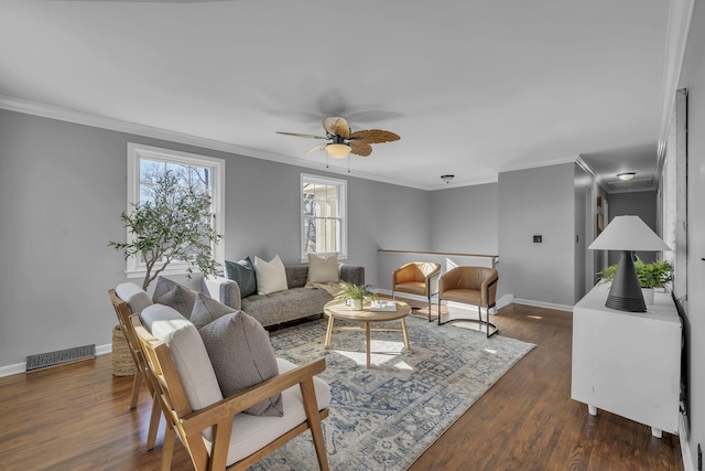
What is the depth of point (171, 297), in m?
1.877
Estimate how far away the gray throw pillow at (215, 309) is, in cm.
151.2
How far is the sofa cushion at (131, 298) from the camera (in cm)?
188.3
